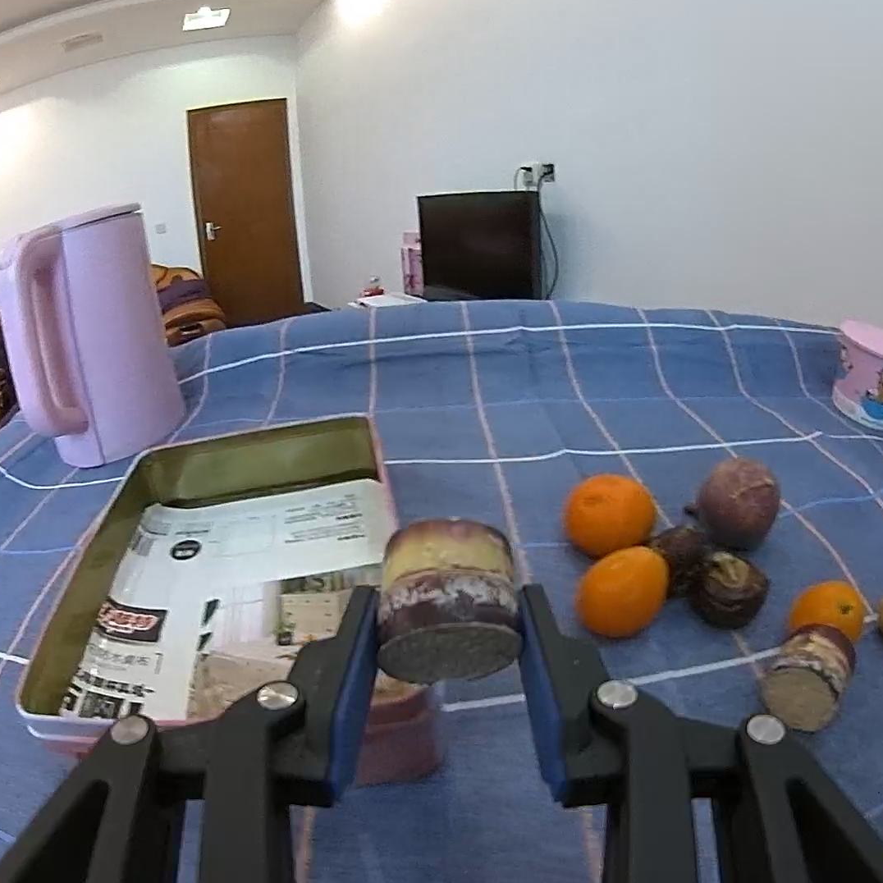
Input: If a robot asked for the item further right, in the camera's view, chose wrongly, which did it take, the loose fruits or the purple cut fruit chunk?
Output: the purple cut fruit chunk
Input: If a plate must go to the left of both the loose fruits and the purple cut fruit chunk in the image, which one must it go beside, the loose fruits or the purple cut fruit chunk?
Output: the purple cut fruit chunk
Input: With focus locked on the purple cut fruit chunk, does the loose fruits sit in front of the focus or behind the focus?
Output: behind the focus
